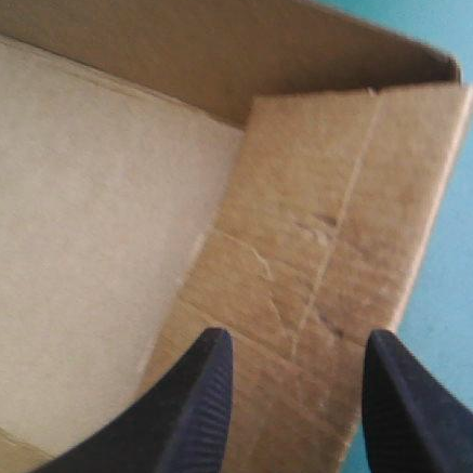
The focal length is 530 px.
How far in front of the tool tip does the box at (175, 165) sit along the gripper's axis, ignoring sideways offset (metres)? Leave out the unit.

0.162

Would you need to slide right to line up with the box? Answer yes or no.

No.

